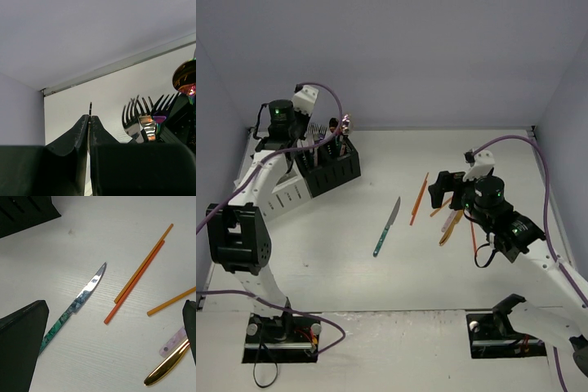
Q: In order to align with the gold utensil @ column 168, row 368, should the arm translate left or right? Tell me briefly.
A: From what I can see, right.
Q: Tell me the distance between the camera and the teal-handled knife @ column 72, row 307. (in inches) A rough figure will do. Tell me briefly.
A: I'd estimate 16 in.
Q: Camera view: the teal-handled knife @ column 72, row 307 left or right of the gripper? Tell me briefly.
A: Pretty sure it's left.
